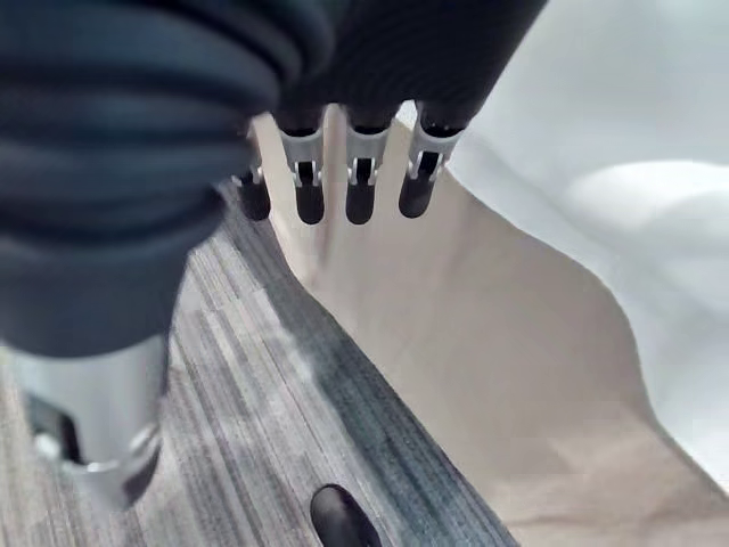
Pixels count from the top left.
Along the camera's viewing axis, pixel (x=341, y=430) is 54.8 cm out.
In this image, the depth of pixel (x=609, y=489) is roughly 15.2 cm.
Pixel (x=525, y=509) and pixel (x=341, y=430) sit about 37.0 cm from each other.
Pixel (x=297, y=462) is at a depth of 53.0 cm.
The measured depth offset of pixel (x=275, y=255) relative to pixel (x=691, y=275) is 52.1 cm.
